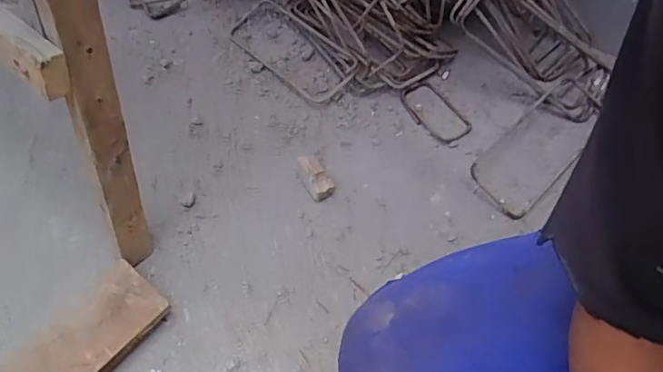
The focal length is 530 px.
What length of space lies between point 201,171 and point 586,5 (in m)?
0.77

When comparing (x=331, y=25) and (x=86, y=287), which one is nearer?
(x=86, y=287)

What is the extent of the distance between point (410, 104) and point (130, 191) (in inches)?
20.75

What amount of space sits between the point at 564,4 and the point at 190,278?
85.8cm

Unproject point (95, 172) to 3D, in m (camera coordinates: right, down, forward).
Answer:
(-0.305, -0.017, 0.688)

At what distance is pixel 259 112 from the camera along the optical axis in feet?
3.27

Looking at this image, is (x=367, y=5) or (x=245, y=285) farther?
(x=367, y=5)

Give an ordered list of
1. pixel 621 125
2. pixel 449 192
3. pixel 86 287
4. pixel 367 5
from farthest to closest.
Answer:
pixel 367 5
pixel 449 192
pixel 86 287
pixel 621 125

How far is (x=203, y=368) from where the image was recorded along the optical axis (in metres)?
0.75

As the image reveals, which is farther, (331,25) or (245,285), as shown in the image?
(331,25)

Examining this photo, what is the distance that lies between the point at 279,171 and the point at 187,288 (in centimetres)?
25.0

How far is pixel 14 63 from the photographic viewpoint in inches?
22.92

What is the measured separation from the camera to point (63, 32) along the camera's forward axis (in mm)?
553

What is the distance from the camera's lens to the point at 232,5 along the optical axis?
1160 millimetres

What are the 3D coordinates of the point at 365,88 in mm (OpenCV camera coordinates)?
(65, -187, 1017)

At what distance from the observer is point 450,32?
1038 mm

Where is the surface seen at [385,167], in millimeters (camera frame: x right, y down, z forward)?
(94, -32, 927)

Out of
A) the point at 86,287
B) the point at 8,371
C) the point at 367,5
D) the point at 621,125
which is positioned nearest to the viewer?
the point at 621,125

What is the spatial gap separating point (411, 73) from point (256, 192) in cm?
38.9

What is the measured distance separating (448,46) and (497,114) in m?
0.18

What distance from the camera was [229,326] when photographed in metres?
0.78

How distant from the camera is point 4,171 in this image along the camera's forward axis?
3.073 feet

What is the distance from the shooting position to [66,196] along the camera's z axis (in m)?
0.90
